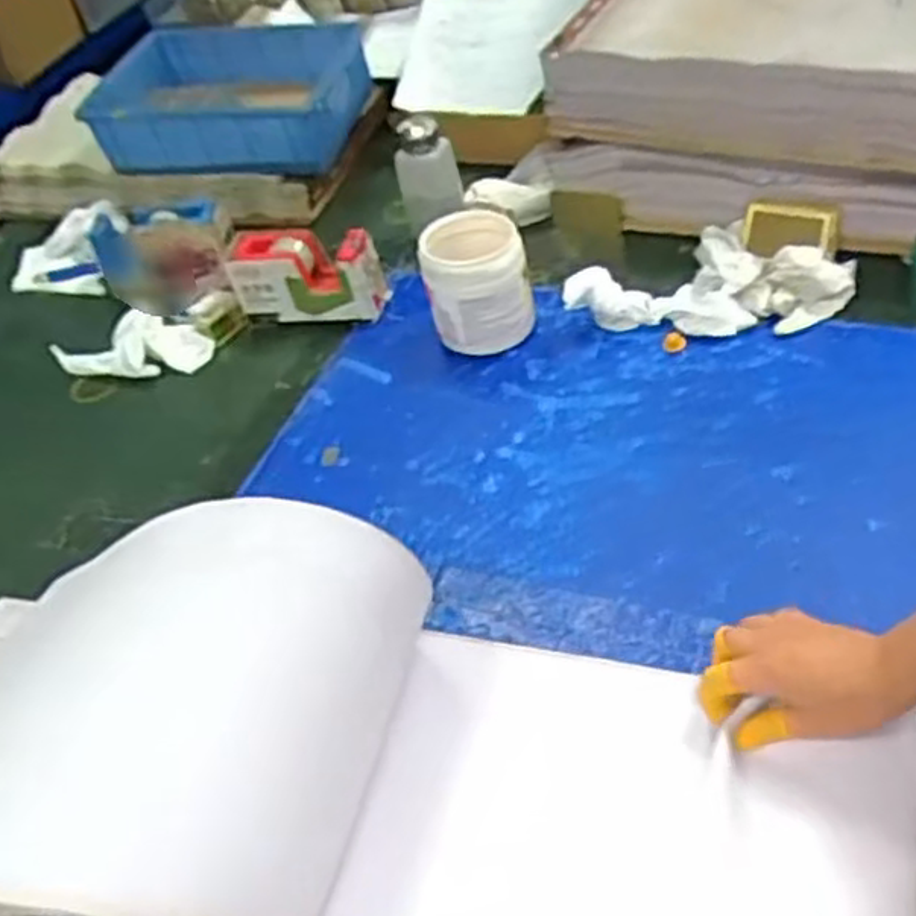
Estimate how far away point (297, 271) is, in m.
0.935
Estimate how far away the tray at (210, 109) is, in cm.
106.7
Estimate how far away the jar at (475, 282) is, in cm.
91.3
